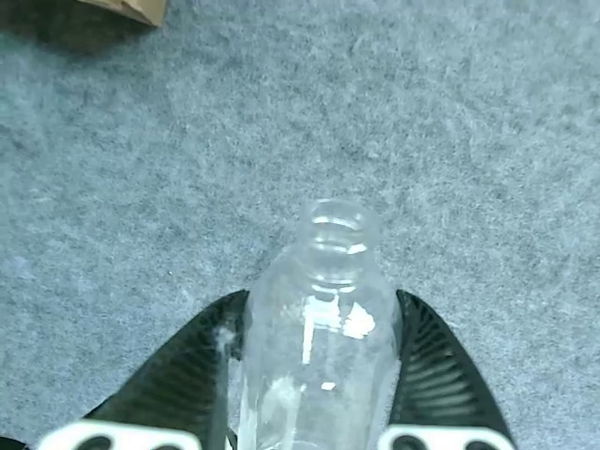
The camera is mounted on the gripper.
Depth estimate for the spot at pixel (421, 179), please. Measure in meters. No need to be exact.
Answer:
Approx. 0.22 m.
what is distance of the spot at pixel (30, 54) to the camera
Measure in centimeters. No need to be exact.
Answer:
Approx. 19 cm.
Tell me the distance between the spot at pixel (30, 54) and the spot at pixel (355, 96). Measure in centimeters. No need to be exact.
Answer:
Approx. 15 cm.
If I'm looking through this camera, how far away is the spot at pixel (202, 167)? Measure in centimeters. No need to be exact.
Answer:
Approx. 21 cm.
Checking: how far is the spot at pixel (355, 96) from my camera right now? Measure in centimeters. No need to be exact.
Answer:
Approx. 21 cm.
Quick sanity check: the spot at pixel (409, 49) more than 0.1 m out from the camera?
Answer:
Yes.
